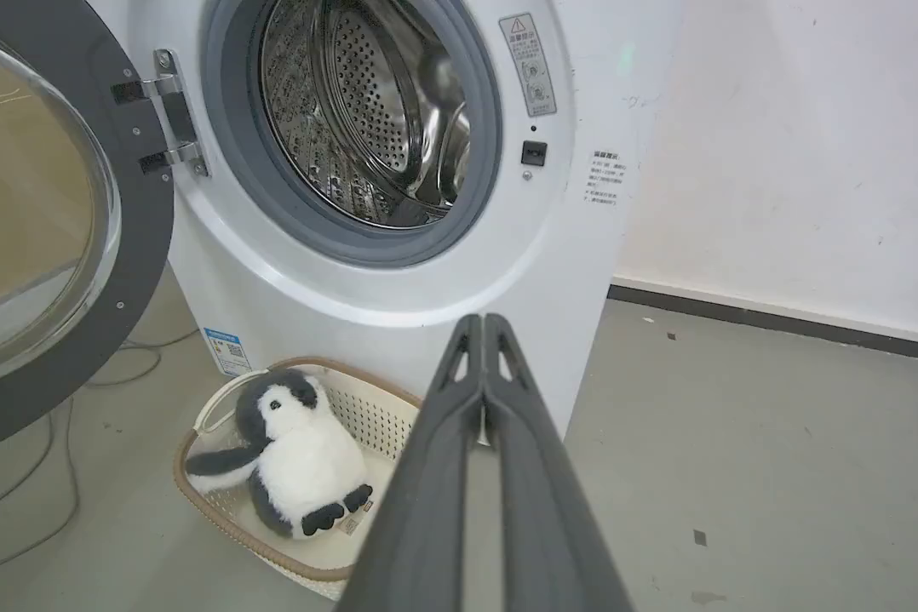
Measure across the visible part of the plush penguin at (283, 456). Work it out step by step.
Actual span: about 19.3 cm
Endpoints: (235, 417), (351, 512)
Span in the image = sqrt((351 - 235)^2 + (512 - 417)^2) = 150 px
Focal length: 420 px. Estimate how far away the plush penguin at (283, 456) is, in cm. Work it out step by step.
Distance = focal length * actual span / span in the image = 420 * 19.3 / 150 = 54.0 cm
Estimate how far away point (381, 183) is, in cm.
83.3
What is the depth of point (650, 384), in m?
0.82
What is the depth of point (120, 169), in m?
0.42
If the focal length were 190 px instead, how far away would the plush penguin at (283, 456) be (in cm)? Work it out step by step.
Distance = focal length * actual span / span in the image = 190 * 19.3 / 150 = 24.4 cm
